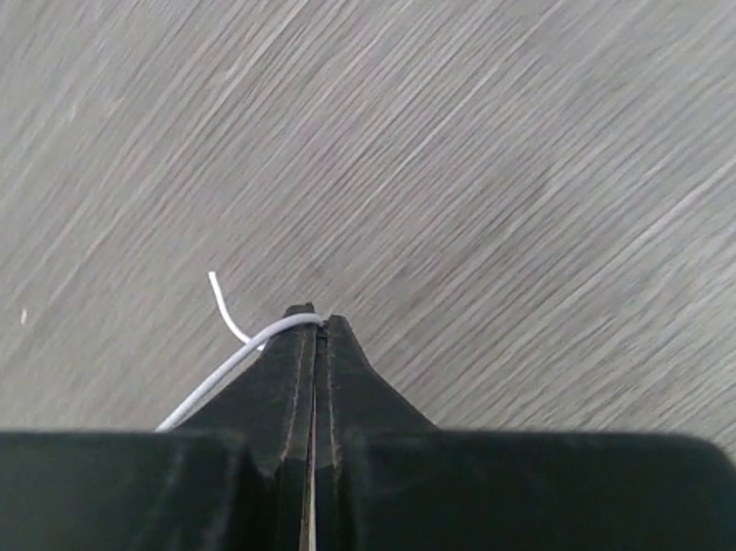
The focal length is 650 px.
[request] Distance from camera: which is greater, point (35, 98) or point (532, 143)?
[reply] point (35, 98)
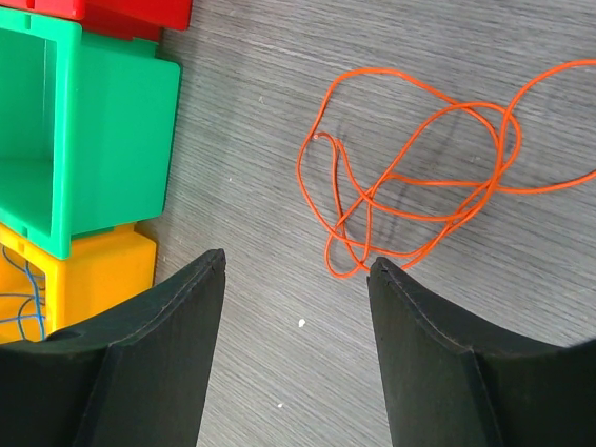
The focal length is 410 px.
[request] Distance from camera: which is greater, point (18, 76) or point (5, 365)?
[reply] point (18, 76)
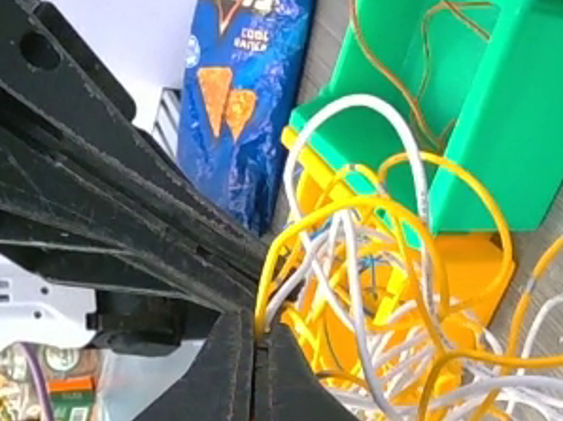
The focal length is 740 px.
[request] Distance from camera: which is greater, point (68, 291) or point (104, 269)?
[reply] point (68, 291)
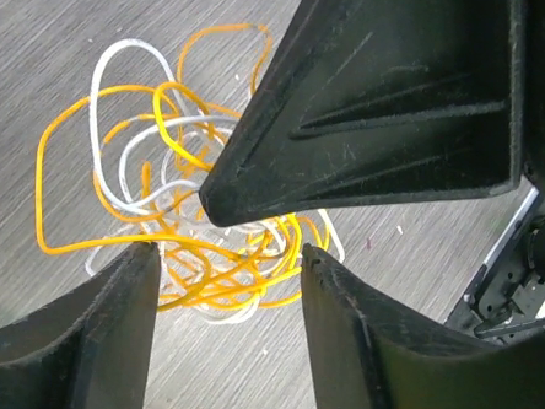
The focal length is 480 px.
[request] Distance from camera: which is greater, point (373, 303) or point (48, 144)?
[reply] point (48, 144)
